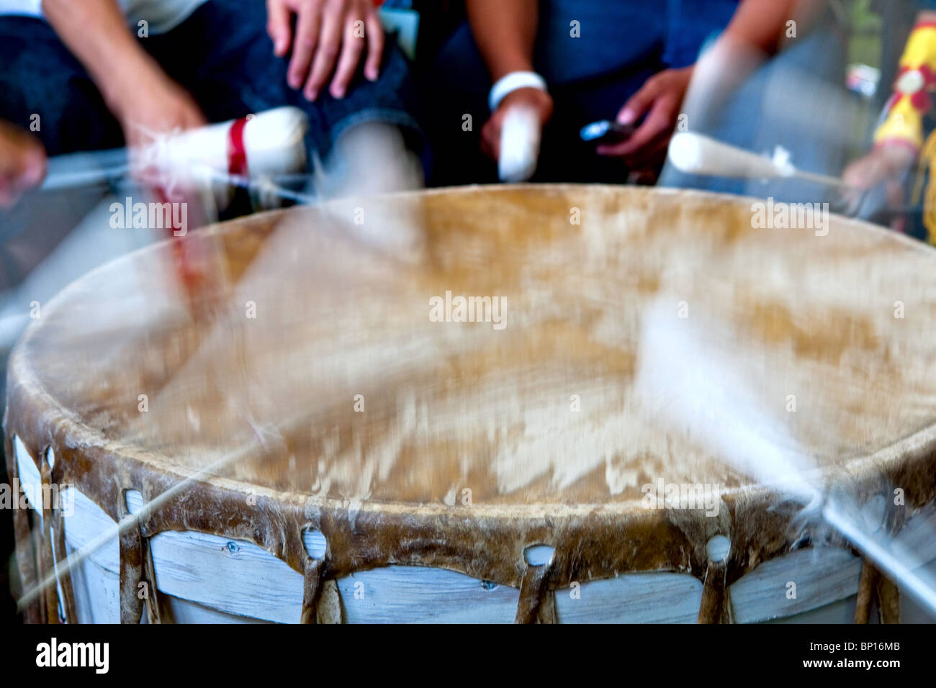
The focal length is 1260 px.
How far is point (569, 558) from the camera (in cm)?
77.1
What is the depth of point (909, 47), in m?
1.49
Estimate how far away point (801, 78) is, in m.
1.50
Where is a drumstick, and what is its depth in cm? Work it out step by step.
Pixel: (735, 161)
Edge pixels: (669, 148), (852, 187)
Apparent span = √((852 − 669)² + (187 − 148)²) = 187 px
Physical span ≈ 19.0 cm
Depth = focal length × physical span ÷ apparent span = 1260 × 19.0 ÷ 187 = 128.0 cm
